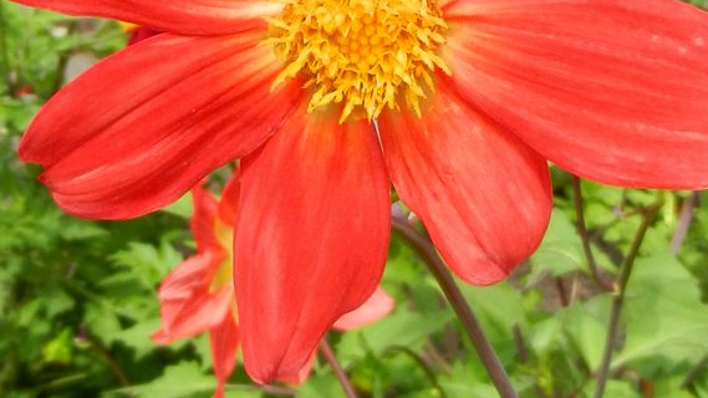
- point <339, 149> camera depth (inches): 6.7
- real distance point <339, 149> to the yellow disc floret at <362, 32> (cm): 1.4
